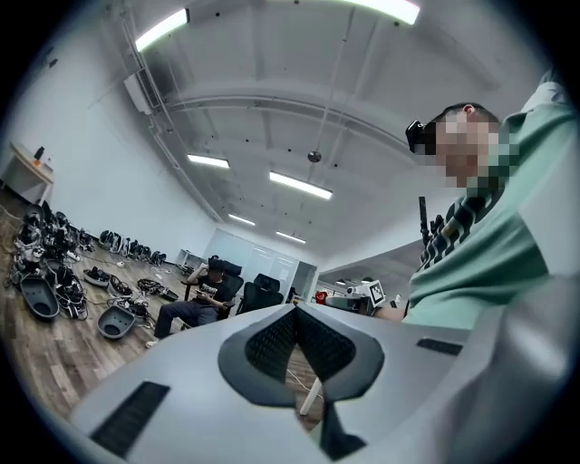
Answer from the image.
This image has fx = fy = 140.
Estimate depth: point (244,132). ~8 ft
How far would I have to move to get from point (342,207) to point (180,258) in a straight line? ~21 ft
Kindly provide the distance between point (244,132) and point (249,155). ~2 ft
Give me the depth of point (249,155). ~10 ft
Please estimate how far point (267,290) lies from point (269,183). ~11 ft
